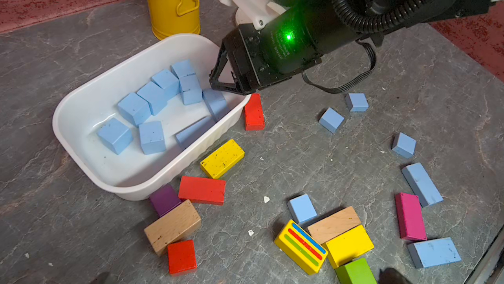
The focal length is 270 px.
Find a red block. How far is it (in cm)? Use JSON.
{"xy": [200, 189], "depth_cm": 35.1}
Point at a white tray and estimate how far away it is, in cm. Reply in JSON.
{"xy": [131, 173], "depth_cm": 36.1}
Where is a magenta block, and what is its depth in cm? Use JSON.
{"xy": [406, 201], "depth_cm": 38.3}
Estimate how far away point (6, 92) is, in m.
0.399
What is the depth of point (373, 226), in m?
0.374
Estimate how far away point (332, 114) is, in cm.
44.6
